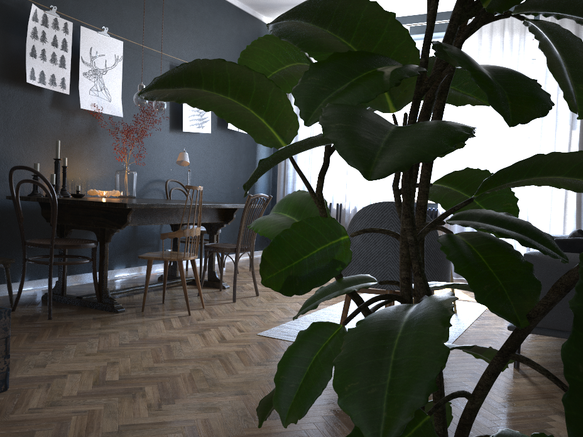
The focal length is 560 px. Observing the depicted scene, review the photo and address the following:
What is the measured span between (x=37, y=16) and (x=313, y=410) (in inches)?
137

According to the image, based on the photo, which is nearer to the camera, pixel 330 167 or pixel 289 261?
pixel 289 261

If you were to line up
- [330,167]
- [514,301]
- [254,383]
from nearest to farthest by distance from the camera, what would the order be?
[514,301] → [254,383] → [330,167]

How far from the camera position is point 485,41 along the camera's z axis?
19.3 ft

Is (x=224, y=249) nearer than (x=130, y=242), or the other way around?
(x=224, y=249)

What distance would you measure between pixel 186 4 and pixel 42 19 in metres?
1.87

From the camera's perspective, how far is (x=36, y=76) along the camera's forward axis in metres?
4.04

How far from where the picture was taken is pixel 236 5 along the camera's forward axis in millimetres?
6357

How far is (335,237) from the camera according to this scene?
0.75 meters

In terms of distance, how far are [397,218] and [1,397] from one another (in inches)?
74.9

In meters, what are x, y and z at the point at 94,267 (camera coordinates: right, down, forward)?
(-1.30, 0.32, 3.66)

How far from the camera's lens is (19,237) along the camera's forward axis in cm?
410

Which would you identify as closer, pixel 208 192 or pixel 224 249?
pixel 224 249

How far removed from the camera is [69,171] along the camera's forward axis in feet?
14.7

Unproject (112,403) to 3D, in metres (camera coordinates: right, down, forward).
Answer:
(-0.68, 0.70, 2.10)

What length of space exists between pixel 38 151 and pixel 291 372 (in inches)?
161

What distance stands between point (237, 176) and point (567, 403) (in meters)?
6.38

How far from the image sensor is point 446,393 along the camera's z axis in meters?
2.39

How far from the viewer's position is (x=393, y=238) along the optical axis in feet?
9.28

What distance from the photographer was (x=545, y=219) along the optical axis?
5.65 meters

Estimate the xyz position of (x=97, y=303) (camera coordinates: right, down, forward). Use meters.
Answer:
(-1.28, 0.56, 3.68)

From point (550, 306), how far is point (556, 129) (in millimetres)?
5590

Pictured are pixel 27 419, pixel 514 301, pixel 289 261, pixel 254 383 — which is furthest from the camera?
pixel 254 383
